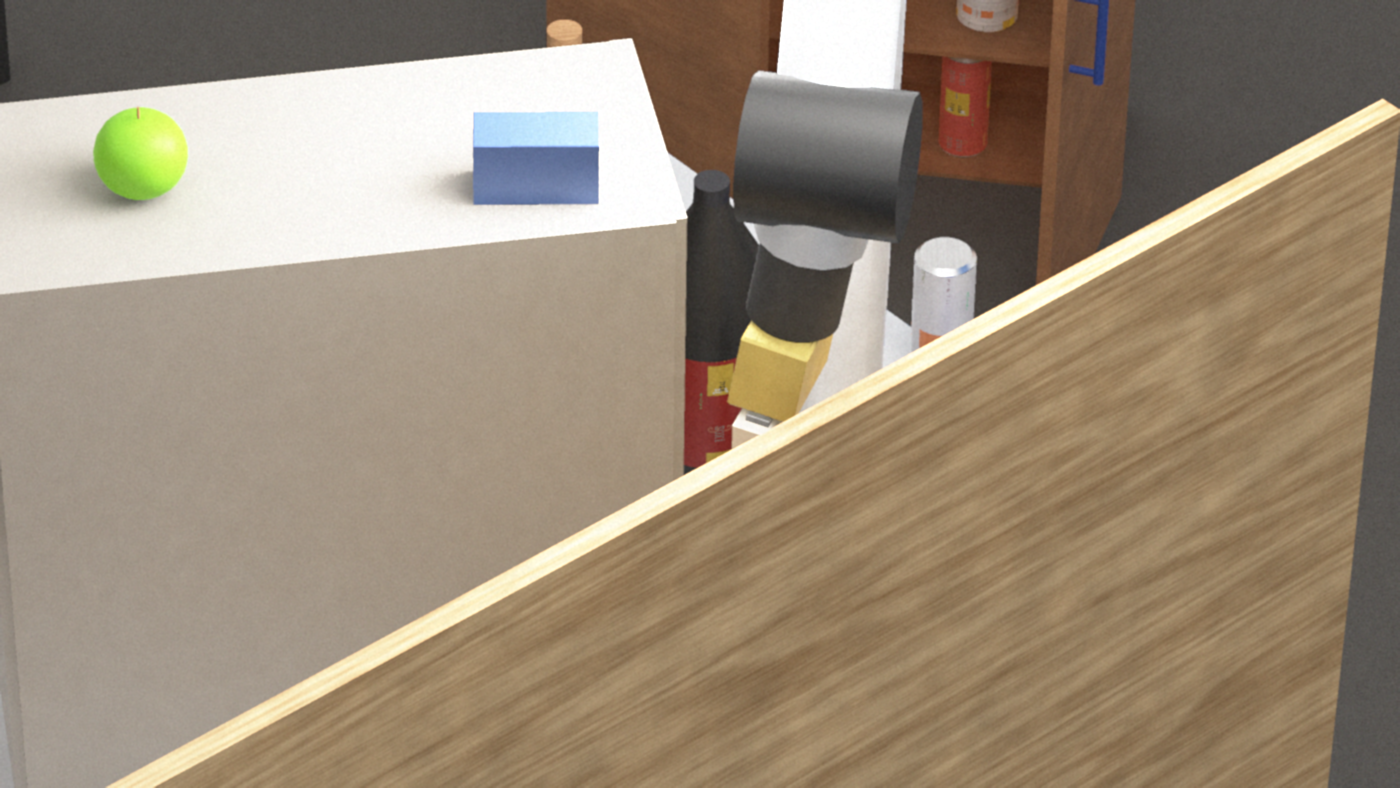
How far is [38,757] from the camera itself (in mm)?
4609

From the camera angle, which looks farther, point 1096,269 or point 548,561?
point 1096,269

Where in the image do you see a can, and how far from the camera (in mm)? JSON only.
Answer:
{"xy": [942, 289], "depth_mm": 5007}

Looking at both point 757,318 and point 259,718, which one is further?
point 757,318

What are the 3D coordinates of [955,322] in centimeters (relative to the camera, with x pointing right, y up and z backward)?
(22.0, 6.2, -503.1)

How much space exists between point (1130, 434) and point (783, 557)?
363 mm

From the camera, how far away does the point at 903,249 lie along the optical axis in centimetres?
623.6

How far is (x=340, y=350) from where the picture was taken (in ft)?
14.464

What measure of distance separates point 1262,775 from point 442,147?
3.075 ft

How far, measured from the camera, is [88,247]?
14.304 ft

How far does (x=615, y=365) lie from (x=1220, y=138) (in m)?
2.046

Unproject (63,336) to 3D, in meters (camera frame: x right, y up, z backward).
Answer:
(-0.473, 0.043, -4.351)

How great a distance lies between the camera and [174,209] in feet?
14.426

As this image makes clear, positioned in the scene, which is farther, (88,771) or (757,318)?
(88,771)

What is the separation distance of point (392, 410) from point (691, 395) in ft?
1.606

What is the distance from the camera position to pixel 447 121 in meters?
4.487

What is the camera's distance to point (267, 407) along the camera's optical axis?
4.430m

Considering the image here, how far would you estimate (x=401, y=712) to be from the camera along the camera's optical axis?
4050 mm
